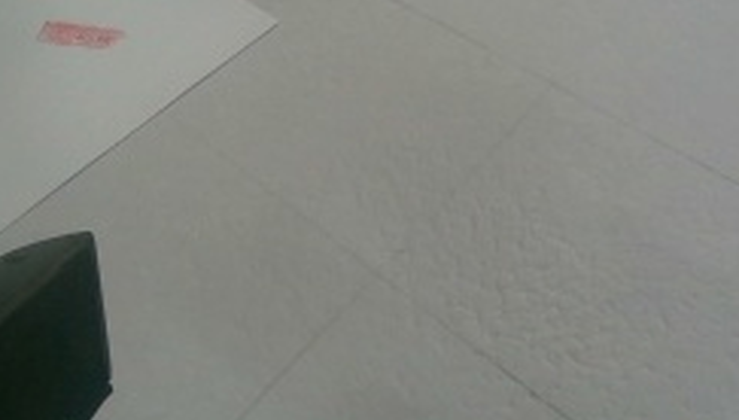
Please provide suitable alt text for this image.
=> A white sheet with a red mark lies on a pale, lined surface near a dark object.
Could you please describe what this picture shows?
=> The picture shows a pale, textured surface marked with thin straight lines, with the corner of a white sheet bearing a reddish mark at the upper left and a dark object at the lower left edge.
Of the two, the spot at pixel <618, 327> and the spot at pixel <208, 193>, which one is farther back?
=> the spot at pixel <208, 193>
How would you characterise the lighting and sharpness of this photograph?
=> The photograph is dimly lit and somewhat soft in focus.
